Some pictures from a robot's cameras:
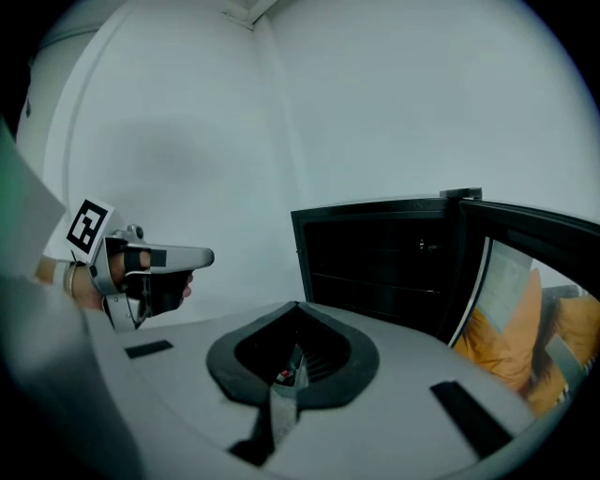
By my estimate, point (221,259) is 54.9 cm from the camera.
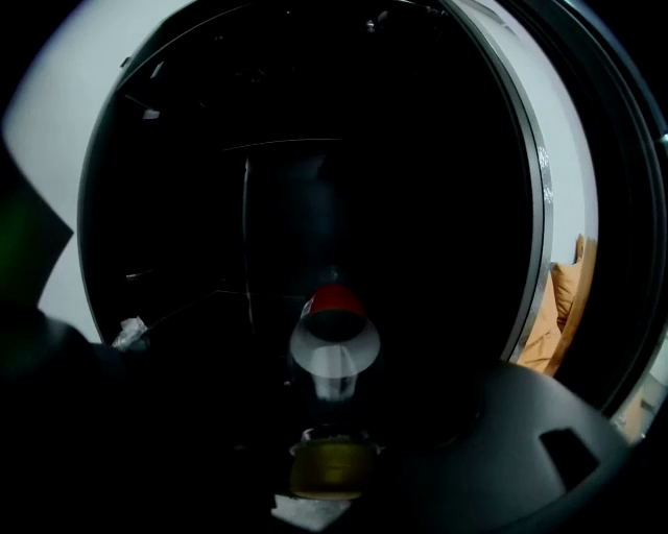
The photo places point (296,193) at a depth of 29.5 cm.
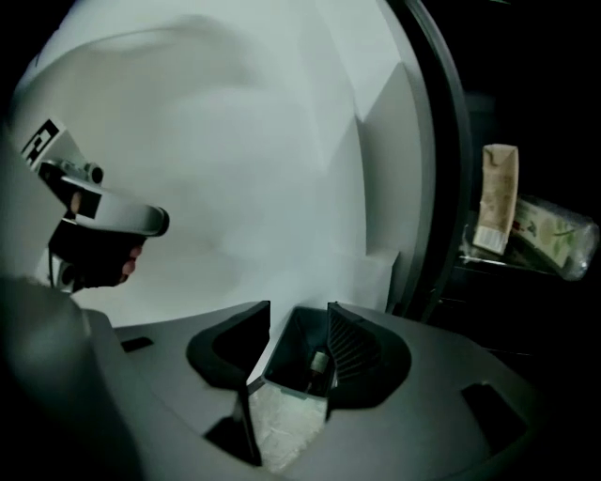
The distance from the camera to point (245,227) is 33.1 cm.
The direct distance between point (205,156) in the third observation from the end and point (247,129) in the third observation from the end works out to 28.5 cm.
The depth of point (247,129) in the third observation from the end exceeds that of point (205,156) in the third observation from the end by 13.6 cm.
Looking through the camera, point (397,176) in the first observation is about 45.5 cm away.
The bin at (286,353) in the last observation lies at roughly 38.7 cm from the camera.
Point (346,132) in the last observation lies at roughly 37.3 cm from the camera.
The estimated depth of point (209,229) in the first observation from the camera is 51.0 cm.
